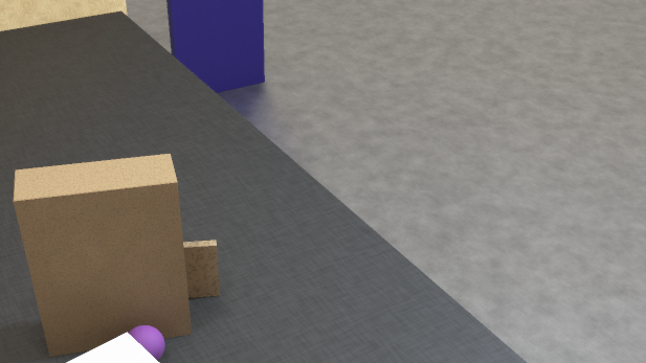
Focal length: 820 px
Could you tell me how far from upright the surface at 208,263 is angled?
about 0°
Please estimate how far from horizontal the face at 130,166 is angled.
about 0°
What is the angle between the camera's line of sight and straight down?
about 59°
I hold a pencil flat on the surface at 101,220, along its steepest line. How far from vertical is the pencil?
about 0°
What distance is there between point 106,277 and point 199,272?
about 13 centimeters
